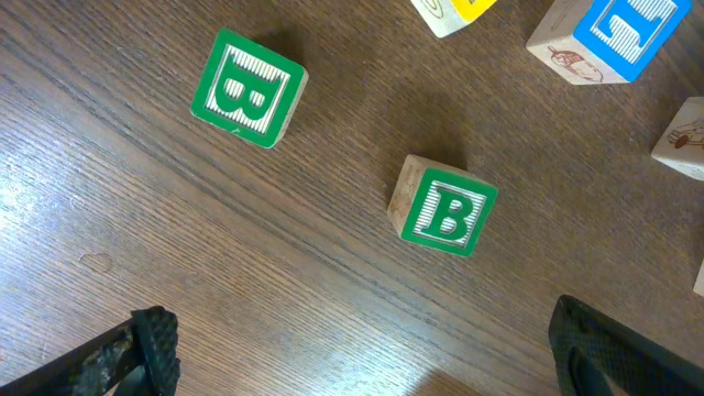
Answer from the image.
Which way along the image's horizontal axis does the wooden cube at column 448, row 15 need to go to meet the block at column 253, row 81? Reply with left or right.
left
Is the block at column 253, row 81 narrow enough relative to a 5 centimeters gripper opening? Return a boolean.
True
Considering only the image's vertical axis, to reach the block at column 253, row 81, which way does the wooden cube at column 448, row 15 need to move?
down
